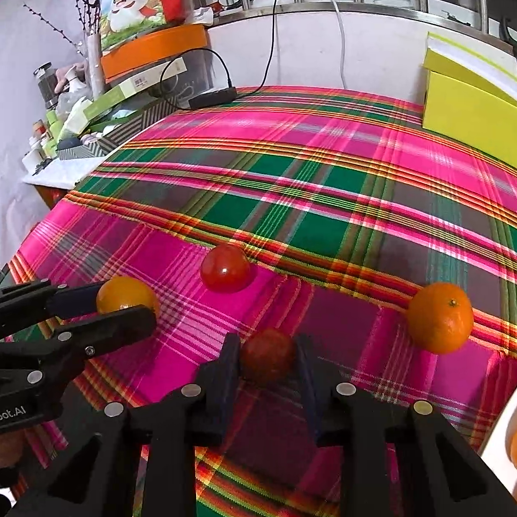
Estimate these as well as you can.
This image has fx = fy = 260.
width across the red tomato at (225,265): 2.9 cm
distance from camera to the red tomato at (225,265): 14.0 cm
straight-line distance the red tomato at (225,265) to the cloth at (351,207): 10.9 cm
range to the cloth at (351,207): 18.5 cm
